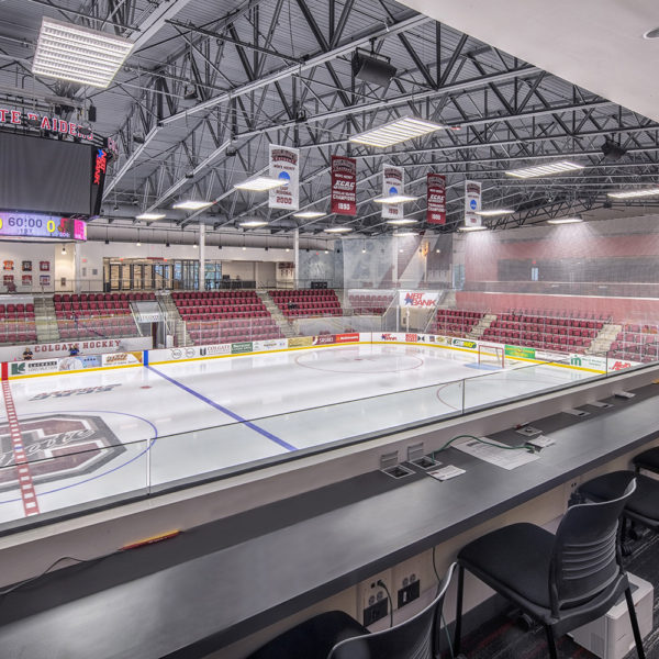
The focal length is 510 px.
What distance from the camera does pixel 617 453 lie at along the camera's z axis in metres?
3.25

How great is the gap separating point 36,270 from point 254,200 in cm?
1134

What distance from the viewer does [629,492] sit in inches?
83.7

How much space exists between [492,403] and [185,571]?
2617 mm

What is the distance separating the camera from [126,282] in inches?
1153

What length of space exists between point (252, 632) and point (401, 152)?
15167 millimetres

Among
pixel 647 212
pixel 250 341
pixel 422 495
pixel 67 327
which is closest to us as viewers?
pixel 422 495

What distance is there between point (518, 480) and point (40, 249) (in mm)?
27707

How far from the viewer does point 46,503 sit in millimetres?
2072

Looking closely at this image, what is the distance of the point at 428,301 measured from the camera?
2280 cm

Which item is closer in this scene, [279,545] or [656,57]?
[279,545]

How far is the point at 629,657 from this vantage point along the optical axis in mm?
2896

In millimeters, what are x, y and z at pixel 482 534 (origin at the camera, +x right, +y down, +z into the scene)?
(909, 1215, 3018)

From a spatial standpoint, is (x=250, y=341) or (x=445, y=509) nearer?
(x=445, y=509)

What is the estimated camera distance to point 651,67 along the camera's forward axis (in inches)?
148

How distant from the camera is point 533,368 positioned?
4492 mm

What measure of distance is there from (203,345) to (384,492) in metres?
15.3

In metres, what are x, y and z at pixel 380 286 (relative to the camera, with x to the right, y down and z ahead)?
(2.42, -2.06, 24.14)

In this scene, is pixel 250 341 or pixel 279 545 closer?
pixel 279 545

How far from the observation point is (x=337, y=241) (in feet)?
122

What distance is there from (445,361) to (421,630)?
16.2m

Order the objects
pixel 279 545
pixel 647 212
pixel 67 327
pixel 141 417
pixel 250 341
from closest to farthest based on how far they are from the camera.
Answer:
pixel 279 545 → pixel 141 417 → pixel 67 327 → pixel 250 341 → pixel 647 212

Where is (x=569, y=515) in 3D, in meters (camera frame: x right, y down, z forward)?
(0.95, 0.74, 2.02)
